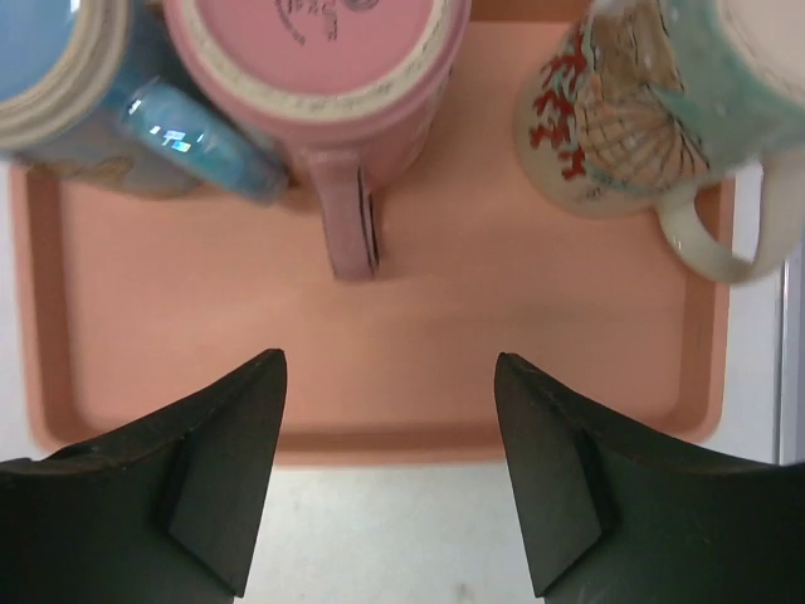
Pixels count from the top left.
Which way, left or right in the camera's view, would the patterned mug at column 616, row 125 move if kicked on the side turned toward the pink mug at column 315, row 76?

right

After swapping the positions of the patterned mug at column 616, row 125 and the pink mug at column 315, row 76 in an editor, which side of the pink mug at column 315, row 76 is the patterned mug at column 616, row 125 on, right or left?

left

